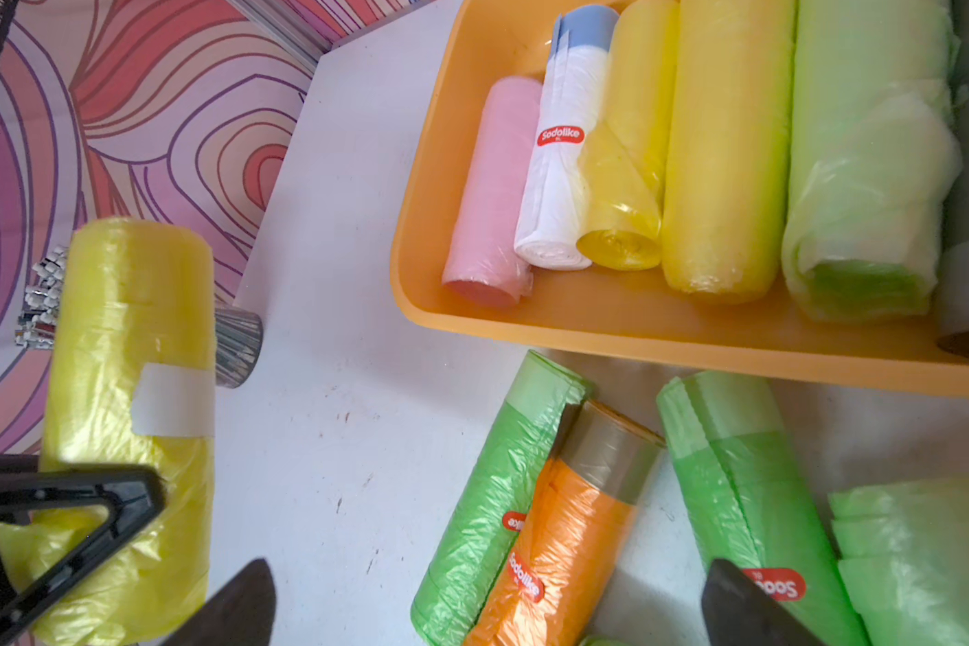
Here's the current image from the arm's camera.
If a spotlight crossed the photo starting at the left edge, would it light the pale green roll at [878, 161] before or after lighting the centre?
after
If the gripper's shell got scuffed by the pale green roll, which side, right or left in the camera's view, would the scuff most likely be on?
right
